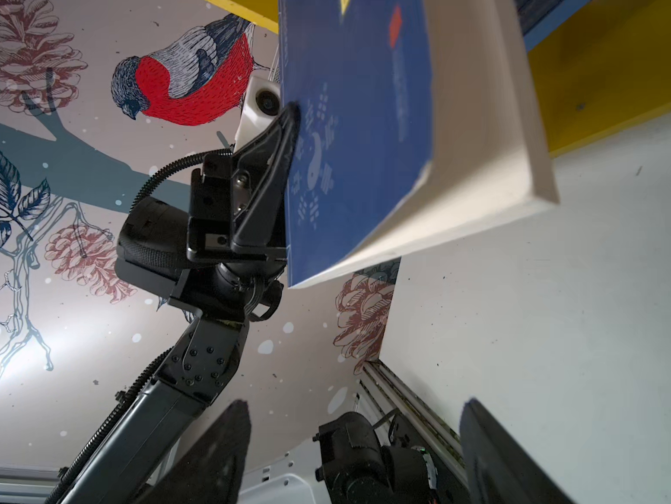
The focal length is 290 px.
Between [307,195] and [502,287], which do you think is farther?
[502,287]

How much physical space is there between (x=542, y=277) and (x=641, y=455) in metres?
0.150

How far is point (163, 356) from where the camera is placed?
289 mm

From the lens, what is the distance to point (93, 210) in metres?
0.603

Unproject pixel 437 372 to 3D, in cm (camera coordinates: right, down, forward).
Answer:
(15.4, 16.7, 42.8)

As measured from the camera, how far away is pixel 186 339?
0.267 metres

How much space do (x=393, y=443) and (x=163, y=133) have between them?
707mm

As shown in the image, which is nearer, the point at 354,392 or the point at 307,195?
the point at 307,195

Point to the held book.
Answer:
(368, 126)

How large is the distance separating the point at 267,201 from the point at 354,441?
13.0 cm

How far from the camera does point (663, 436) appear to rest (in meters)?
0.180

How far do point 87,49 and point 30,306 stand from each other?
47.1 cm

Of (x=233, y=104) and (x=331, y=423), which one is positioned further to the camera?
(x=233, y=104)

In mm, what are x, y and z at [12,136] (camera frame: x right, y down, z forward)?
(-593, -201, 580)

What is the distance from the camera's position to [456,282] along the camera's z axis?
1.419 ft

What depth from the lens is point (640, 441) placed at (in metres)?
0.190

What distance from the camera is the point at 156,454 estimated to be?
27.7 cm

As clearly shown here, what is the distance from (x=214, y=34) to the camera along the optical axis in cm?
64.6
